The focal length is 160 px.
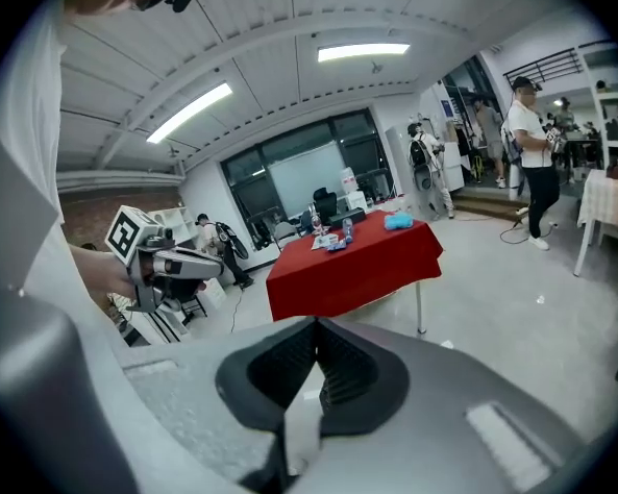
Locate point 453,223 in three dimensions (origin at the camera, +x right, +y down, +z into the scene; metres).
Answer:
(2.398, -0.365, 2.023)

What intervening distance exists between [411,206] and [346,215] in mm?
2705

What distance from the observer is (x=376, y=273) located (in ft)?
2.30

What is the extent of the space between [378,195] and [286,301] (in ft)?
11.63

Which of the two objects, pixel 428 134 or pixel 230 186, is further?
pixel 230 186

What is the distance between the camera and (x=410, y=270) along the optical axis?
0.69 m

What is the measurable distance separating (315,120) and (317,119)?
2.35 inches

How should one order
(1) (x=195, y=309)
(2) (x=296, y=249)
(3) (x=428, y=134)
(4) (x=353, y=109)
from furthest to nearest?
1. (4) (x=353, y=109)
2. (1) (x=195, y=309)
3. (3) (x=428, y=134)
4. (2) (x=296, y=249)

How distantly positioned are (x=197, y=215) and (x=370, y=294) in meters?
3.78

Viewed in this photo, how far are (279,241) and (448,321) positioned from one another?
2.92 m

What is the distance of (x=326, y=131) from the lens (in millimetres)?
3031

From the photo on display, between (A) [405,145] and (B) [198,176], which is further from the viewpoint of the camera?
(B) [198,176]

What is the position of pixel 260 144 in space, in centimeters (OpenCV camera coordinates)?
(-112.2, -229.7, 307.9)

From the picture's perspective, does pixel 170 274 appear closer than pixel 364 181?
Yes

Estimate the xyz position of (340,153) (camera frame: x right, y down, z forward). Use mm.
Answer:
(694, -2099, 3174)

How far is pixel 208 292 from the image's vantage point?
2.36 metres

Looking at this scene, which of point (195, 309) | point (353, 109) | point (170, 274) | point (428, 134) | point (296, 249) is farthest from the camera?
point (353, 109)

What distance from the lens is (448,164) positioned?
235.8 centimetres

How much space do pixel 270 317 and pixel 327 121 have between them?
3.94 meters

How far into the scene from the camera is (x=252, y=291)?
8.756ft

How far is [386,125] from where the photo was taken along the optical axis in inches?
103.45

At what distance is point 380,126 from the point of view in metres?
2.69

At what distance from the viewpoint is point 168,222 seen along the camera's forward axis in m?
2.31
